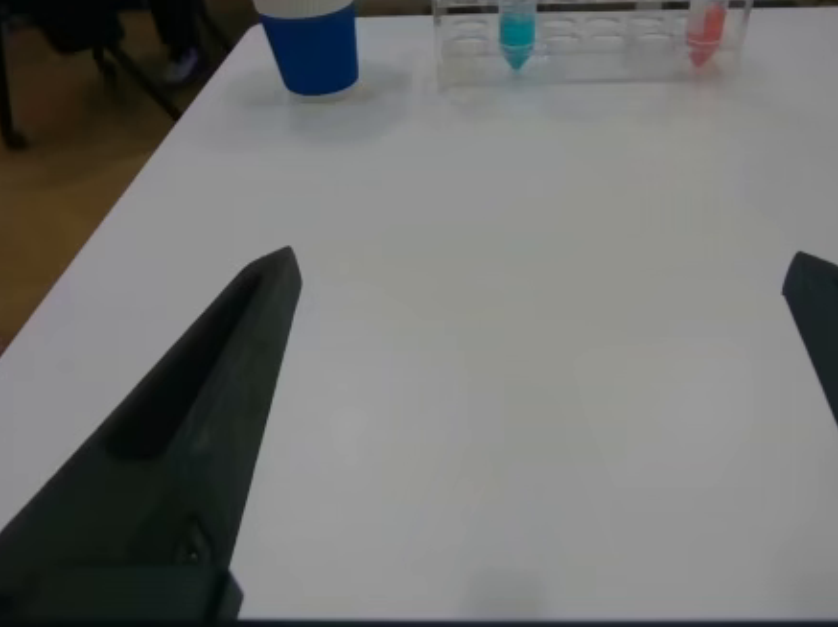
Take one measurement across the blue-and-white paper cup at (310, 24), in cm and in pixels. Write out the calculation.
Actual span ≈ 6.3 cm
Edges: (265, 27), (354, 23)
Span in pixels = sqrt((354 - 265)^2 + (27 - 23)^2) = 89 px
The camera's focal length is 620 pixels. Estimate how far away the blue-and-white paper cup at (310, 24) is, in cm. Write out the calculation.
Depth = focal length * actual span / span in pixels = 620 * 6.3 / 89 = 43.9 cm
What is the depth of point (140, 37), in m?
2.474
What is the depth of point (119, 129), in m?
1.938
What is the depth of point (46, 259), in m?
1.486
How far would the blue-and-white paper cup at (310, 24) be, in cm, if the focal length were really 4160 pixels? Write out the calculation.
Depth = focal length * actual span / span in pixels = 4160 * 6.3 / 89 = 294.5 cm
